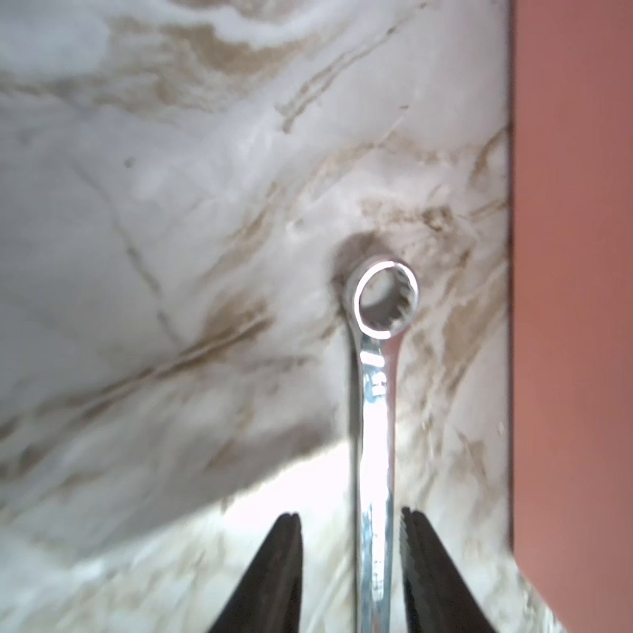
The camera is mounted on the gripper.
<question>Give the end-effector-frame move to the silver wrench, all three parts. [millimeters] Return JSON. Use signs: + is left and up and forward.</question>
<answer>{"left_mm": -9, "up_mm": 42, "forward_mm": 38}</answer>
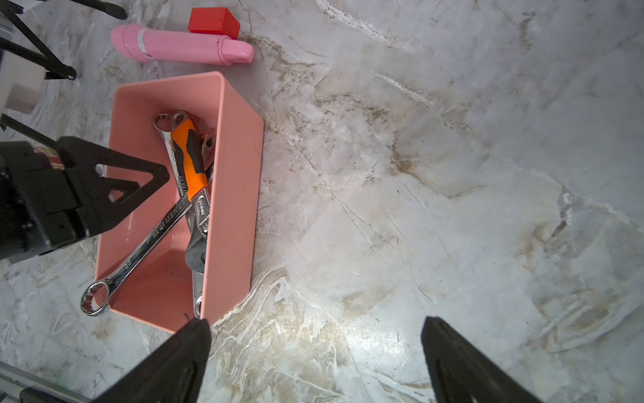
<question>Give the end-effector-frame move to the red block, all three parts. [millimeters] Return JSON. Use signs: + is left and up and forward.</question>
<answer>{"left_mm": 138, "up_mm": 151, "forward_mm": 288}</answer>
